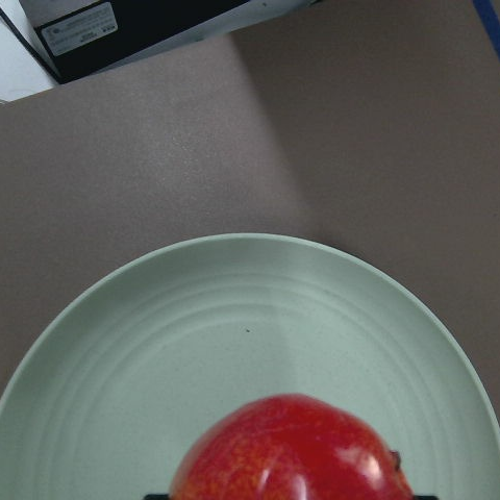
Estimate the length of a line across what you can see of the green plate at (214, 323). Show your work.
Actual span ≈ 20.5 cm
Opposite edges: (19, 367), (471, 367)
Span in the image = 471 - 19 = 452 px
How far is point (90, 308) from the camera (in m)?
0.223
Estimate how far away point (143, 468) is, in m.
0.230
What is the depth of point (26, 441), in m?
0.214
